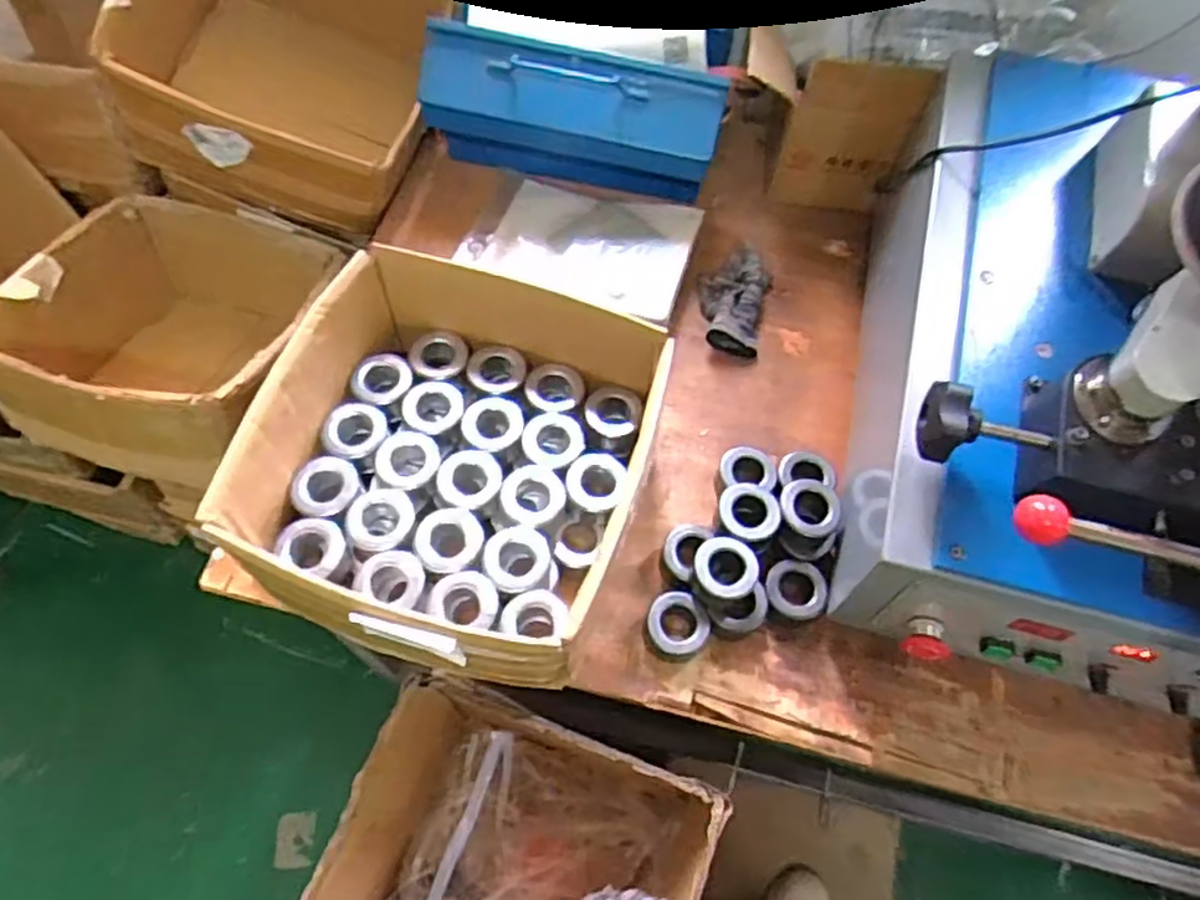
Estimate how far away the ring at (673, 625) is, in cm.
74.1
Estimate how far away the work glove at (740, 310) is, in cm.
93.0
